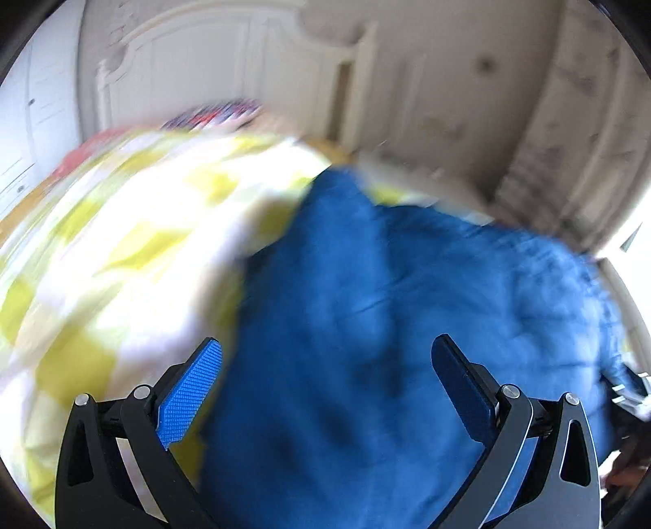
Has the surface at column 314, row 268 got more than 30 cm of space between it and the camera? No.
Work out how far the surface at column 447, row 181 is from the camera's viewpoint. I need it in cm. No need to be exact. Approximately 89 cm.
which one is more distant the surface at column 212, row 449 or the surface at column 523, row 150 The surface at column 523, row 150.
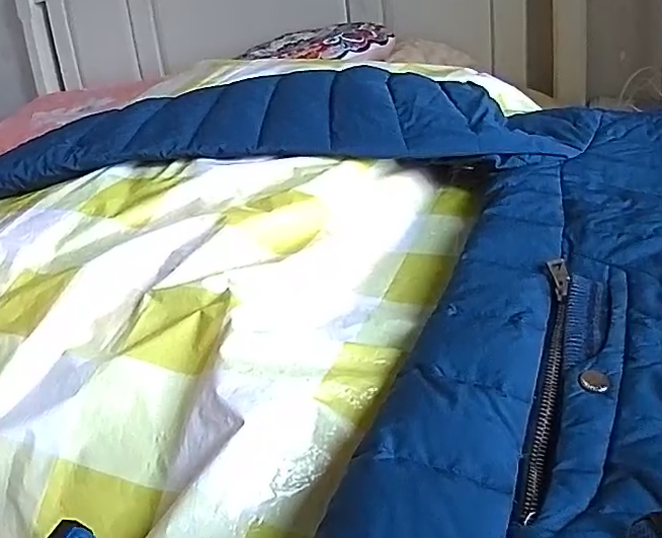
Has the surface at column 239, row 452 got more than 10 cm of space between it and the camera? Yes.
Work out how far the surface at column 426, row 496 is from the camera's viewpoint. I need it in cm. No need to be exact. Approximately 20 cm.
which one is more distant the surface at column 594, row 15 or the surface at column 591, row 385 The surface at column 594, row 15.
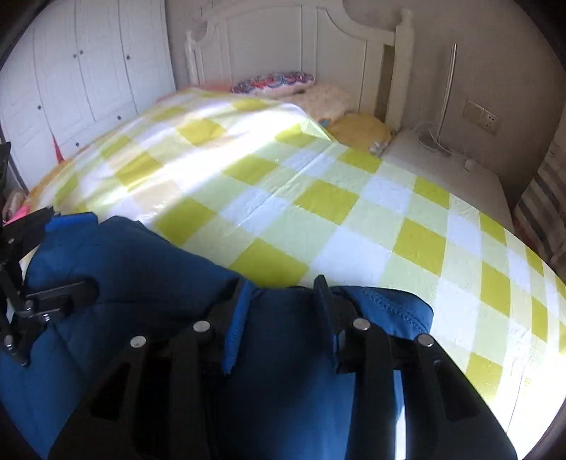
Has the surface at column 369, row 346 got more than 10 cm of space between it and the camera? No.
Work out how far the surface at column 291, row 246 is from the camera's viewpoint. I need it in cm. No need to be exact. Approximately 19 cm.
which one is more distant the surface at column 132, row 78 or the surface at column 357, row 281 The surface at column 132, row 78.
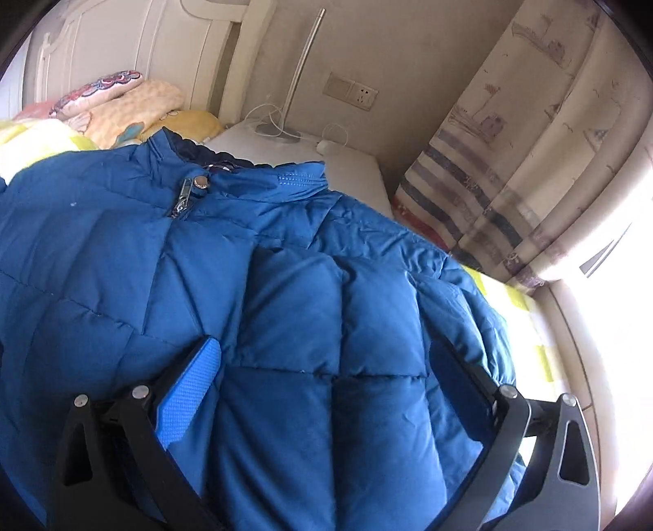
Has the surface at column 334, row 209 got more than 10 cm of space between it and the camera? Yes.
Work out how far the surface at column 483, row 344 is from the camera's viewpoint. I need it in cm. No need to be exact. Approximately 14 cm.
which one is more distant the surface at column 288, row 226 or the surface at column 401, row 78 The surface at column 401, row 78.
